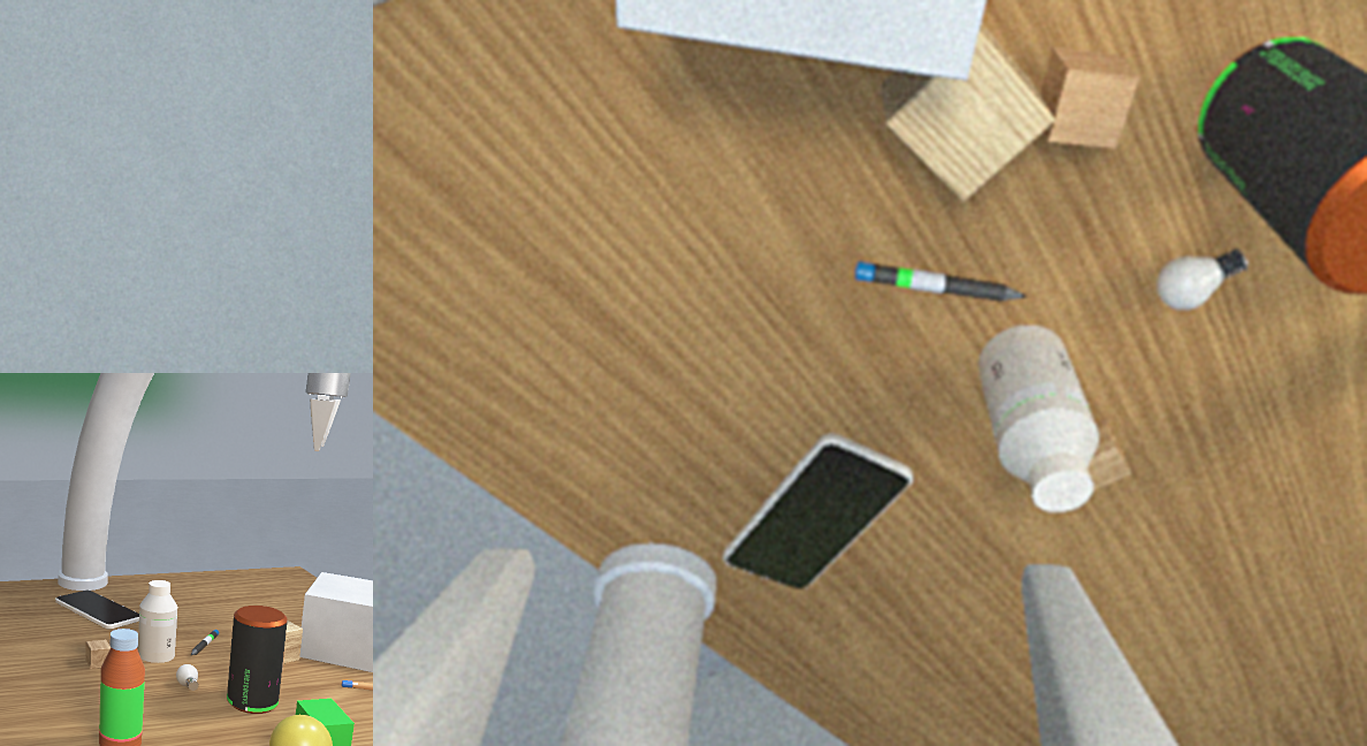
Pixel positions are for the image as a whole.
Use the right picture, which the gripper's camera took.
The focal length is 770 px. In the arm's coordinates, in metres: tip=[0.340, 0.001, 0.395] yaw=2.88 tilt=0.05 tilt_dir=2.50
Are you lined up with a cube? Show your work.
Cube: at (968, 115)
Going straight down, the gripper lands at: (811, 20)
Gap right in the image ≈ 0.066 m
Gap up in the image ≈ -0.022 m
Image right, in the arm's axes = (cos(yaw), sin(yaw)) = (cos(2.88), sin(2.88)) = (-0.966, 0.259)
Image up, in the arm's axes = (-sin(yaw), cos(yaw)) = (-0.259, -0.966)
Move = gap right × image right + gap up × image up = 0.066 × (-0.966, 0.259) + (-0.022) × (-0.259, -0.966) = (-0.058, 0.038) m
Target = tip + move = (0.340, 0.001) + (-0.058, 0.038) = (0.282, 0.039) m
Length of the move = √((-0.058)² + 0.038²) = 0.069 m
Lined up (within 0.02 m)? 0.069 ≥ 0.02, so no
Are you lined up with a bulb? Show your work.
Bulb: at (1196, 277)
Going straight down, the gripper lands at: (811, 20)
Gap right in the image ≈ 0.204 m
Gap up in the image ≈ -0.113 m
Image right, in the arm's axes = (cos(yaw), sin(yaw)) = (cos(2.88), sin(2.88)) = (-0.966, 0.259)
Image up, in the arm's axes = (-sin(yaw), cos(yaw)) = (-0.259, -0.966)
Move = gap right × image right + gap up × image up = 0.204 × (-0.966, 0.259) + (-0.113) × (-0.259, -0.966) = (-0.168, 0.162) m
Target = tip + move = (0.340, 0.001) + (-0.168, 0.162) = (0.172, 0.163) m
Length of the move = √((-0.168)² + 0.162²) = 0.233 m
Lined up (within 0.02 m)? 0.233 ≥ 0.02, so no
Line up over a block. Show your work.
Block: at (1086, 95)
Going straight down, the gripper lands at: (811, 20)
Gap right in the image ≈ 0.121 m
Gap up in the image ≈ -0.018 m
Image right, in the arm's axes = (cos(yaw), sin(yaw)) = (cos(2.88), sin(2.88)) = (-0.966, 0.259)
Image up, in the arm's axes = (-sin(yaw), cos(yaw)) = (-0.259, -0.966)
Move = gap right × image right + gap up × image up = 0.121 × (-0.966, 0.259) + (-0.018) × (-0.259, -0.966) = (-0.112, 0.049) m
Target = tip + move = (0.340, 0.001) + (-0.112, 0.049) = (0.228, 0.050) m
Length of the move = √((-0.112)² + 0.049²) = 0.122 m
Lined up already (within 0.02 m)? 0.122 ≥ 0.02, so no
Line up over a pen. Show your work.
Pen: at (935, 282)
Going straight down, the gripper lands at: (811, 20)
Gap right in the image ≈ 0.067 m
Gap up in the image ≈ -0.128 m
Image right, in the arm's axes = (cos(yaw), sin(yaw)) = (cos(2.88), sin(2.88)) = (-0.966, 0.259)
Image up, in the arm's axes = (-sin(yaw), cos(yaw)) = (-0.259, -0.966)
Move = gap right × image right + gap up × image up = 0.067 × (-0.966, 0.259) + (-0.128) × (-0.259, -0.966) = (-0.032, 0.141) m
Target = tip + move = (0.340, 0.001) + (-0.032, 0.141) = (0.308, 0.142) m
Length of the move = √((-0.032)² + 0.141²) = 0.145 m
Lined up already (within 0.02 m)? 0.145 ≥ 0.02, so no
